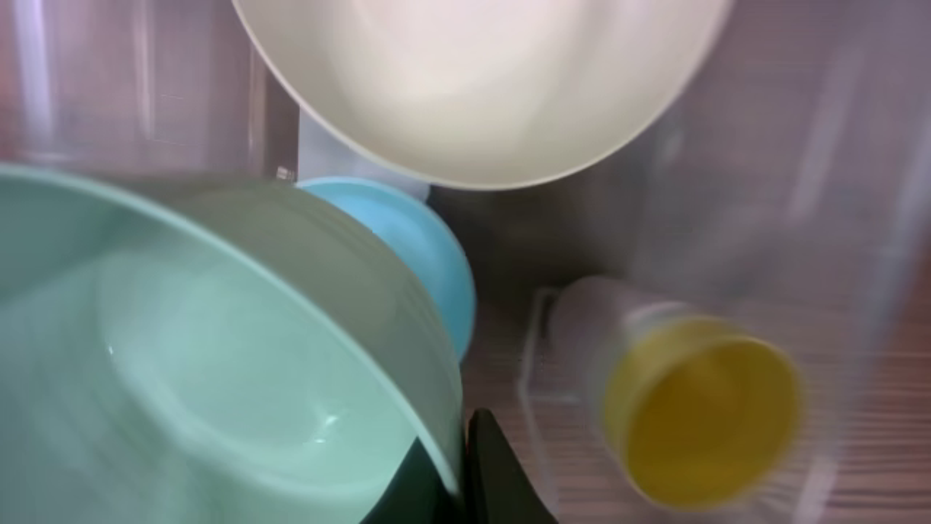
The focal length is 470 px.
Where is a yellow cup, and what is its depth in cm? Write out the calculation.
Position in the image: (696, 465)
Endpoints: (607, 387), (790, 441)
Size in pixels = sqrt((790 - 607)^2 + (441 - 387)^2) = 191 px
Physical size ≈ 7.9 cm
Depth = focal length * physical size / size in pixels = 470 * 7.9 / 191 = 19.4 cm
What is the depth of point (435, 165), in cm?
21.7
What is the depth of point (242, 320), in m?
0.119
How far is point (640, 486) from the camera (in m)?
0.187
